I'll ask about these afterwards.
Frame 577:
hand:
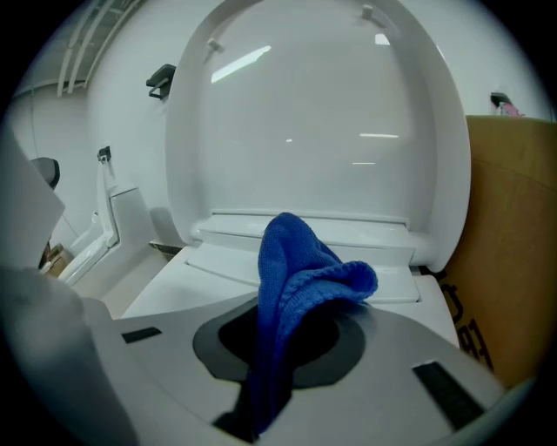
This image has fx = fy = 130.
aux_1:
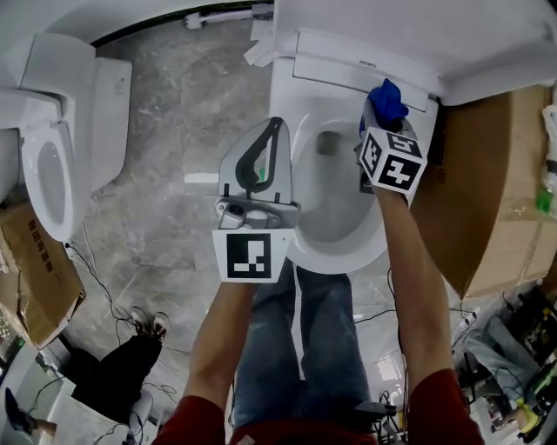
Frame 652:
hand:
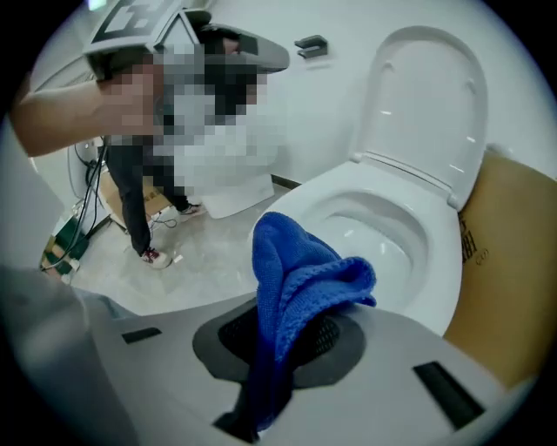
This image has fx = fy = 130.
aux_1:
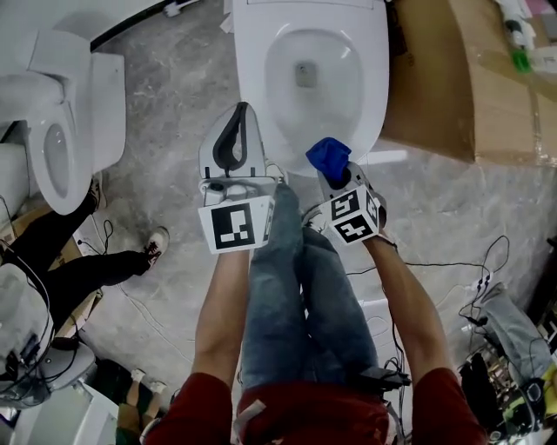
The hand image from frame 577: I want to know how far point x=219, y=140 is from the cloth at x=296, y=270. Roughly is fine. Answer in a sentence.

The 3D distance between point x=219, y=140 and the cloth at x=296, y=270 comes to 0.21 m.

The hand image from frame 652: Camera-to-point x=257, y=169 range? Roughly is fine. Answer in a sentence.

Point x=257, y=169 appears at a camera distance of 0.96 m.

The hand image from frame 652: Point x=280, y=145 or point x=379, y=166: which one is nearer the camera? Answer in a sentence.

From the camera's viewpoint, the closer of point x=280, y=145 and point x=379, y=166 is point x=379, y=166.

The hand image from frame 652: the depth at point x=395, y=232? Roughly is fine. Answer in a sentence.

Looking through the camera, point x=395, y=232 is about 0.31 m away.

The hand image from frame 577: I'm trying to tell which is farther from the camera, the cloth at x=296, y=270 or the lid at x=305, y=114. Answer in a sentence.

Checking the cloth at x=296, y=270 against the lid at x=305, y=114, the farther from the camera turns out to be the lid.

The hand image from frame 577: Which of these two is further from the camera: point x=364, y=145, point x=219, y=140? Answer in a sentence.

Depth comparison of point x=364, y=145 and point x=219, y=140: the farther is point x=219, y=140.

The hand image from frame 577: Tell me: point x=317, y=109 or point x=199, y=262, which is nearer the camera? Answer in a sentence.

From the camera's viewpoint, the closer of point x=317, y=109 and point x=199, y=262 is point x=317, y=109.

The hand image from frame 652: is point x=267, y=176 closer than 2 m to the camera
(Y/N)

Y

